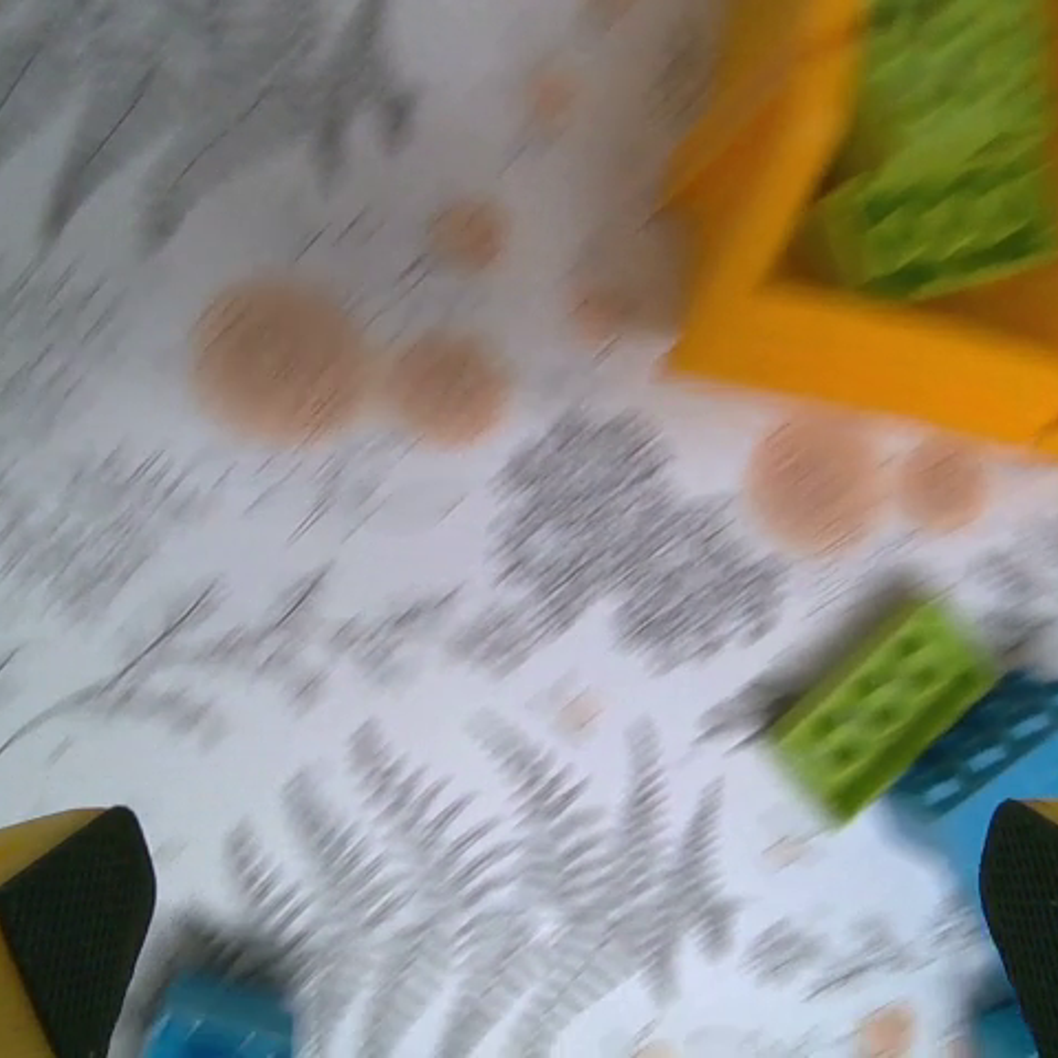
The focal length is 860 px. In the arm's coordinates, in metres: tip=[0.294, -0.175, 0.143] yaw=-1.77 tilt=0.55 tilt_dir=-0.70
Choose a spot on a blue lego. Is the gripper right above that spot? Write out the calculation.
Blue lego: pixel (210, 1019)
Where the gripper would land: (419, 682)
Gap right in the image ≈ -0.049 m
Gap up in the image ≈ -0.071 m
Image right, in the arm's axes = (cos(yaw), sin(yaw)) = (cos(-1.77), sin(-1.77)) = (-0.198, -0.980)
Image up, in the arm's axes = (-sin(yaw), cos(yaw)) = (0.980, -0.198)
Move = gap right · image right + gap up · image up = -0.049 · (-0.198, -0.980) + (-0.071) · (0.980, -0.198) = (-0.060, 0.062) m
Target = tip + move = (0.294, -0.175) + (-0.060, 0.062) = (0.234, -0.113) m
Length of the move = √((-0.060)² + 0.062²) = 0.086 m
Lined up (within 0.02 m)? 0.086 ≥ 0.02, so no
